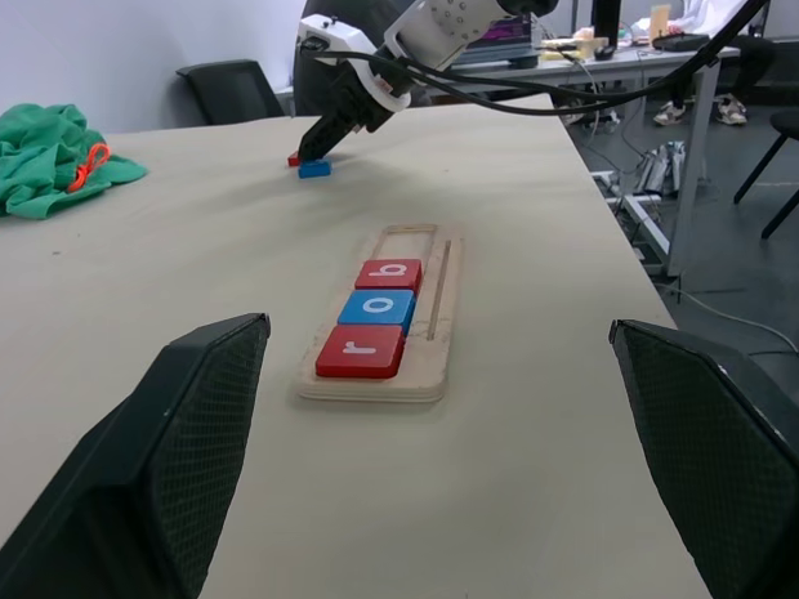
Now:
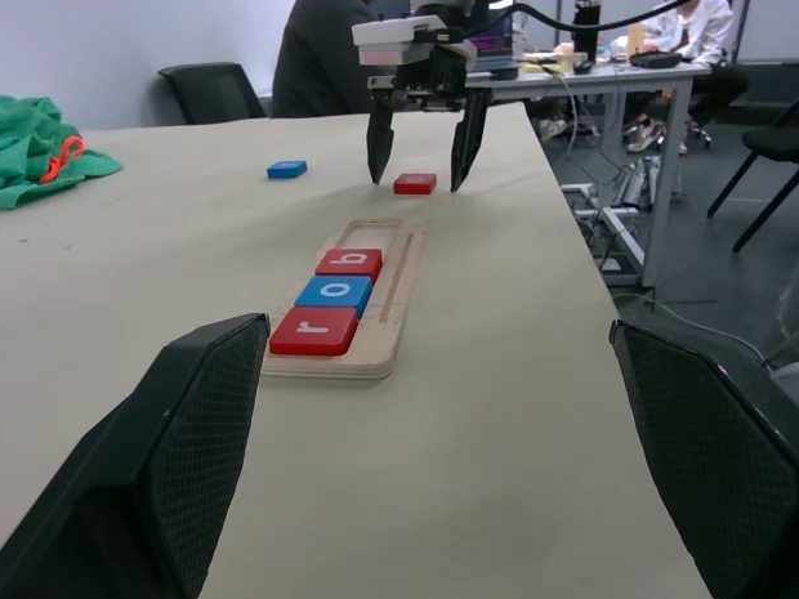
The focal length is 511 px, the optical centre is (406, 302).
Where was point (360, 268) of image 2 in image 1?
[401, 281]
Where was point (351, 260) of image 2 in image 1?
[390, 272]
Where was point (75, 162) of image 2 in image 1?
[101, 169]
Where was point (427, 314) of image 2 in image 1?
[474, 329]
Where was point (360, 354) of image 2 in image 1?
[410, 377]
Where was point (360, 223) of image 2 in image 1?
[394, 229]
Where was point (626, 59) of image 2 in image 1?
[649, 43]
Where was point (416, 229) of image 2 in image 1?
[454, 235]
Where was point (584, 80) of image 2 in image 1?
[606, 66]
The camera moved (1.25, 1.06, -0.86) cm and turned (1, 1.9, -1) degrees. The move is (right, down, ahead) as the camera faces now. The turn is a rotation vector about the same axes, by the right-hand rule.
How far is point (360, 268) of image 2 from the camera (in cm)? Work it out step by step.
In image 1: (401, 281)
Lens distortion: small
Without the rotation = (401, 281) rotated by (-1, -1.9, 1) degrees = (384, 290)
Disparity in x = 384 - 360 = 24 px
Pixels from centre = 384 - 406 = -22 px
Depth = (focal length × move right - pixels from centre × move ahead) / disparity = (511 × 1.25 - (-22) × (-0.86)) / 24 = (638.75 - 18.92) / 24 = 619.83 / 24 = 25.8 cm
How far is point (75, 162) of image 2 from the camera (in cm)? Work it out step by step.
In image 1: (101, 169)
Lens distortion: small
Without the rotation = (101, 169) rotated by (-1, -1.9, 1) degrees = (81, 170)
Disparity in y = 170 - 162 = 8 px, too small to triangulate
Depth by eye ≈ 52.2 cm
